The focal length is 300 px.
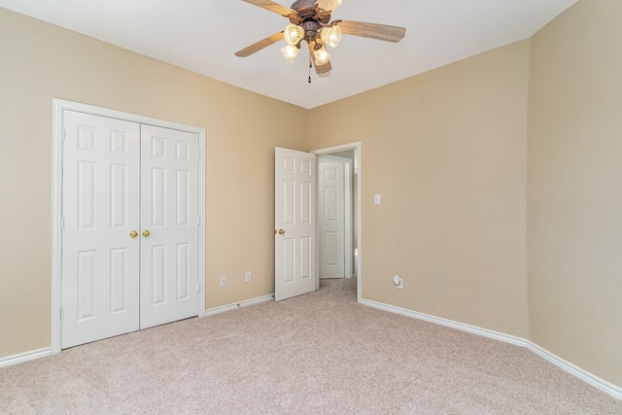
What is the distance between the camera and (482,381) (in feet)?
6.72

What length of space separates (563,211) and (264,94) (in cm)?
342

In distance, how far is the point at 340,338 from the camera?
2.73 metres

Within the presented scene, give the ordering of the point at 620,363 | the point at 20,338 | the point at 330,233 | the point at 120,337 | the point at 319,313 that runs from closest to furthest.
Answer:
the point at 620,363
the point at 20,338
the point at 120,337
the point at 319,313
the point at 330,233

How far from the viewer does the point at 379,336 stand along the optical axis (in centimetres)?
278

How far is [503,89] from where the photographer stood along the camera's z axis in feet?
8.92

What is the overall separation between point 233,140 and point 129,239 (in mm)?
1602

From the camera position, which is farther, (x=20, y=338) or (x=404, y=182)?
(x=404, y=182)

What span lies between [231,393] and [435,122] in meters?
3.06

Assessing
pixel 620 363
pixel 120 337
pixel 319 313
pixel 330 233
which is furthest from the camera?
pixel 330 233

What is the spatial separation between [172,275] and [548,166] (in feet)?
11.9

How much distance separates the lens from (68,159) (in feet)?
8.30

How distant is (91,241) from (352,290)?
10.7ft

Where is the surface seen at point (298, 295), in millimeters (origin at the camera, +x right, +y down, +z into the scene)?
(-169, 1229, 4129)

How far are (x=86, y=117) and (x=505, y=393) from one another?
387 cm

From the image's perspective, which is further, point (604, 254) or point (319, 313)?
point (319, 313)

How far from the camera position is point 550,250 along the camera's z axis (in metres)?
2.37

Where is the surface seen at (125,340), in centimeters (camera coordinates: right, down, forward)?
(-167, 120, 268)

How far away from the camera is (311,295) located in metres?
4.14

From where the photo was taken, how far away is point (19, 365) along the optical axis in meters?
2.24

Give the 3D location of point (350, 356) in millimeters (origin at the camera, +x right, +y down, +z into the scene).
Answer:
(317, 1198, 2395)

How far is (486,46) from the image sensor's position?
8.93 feet

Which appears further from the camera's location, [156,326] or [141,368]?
[156,326]
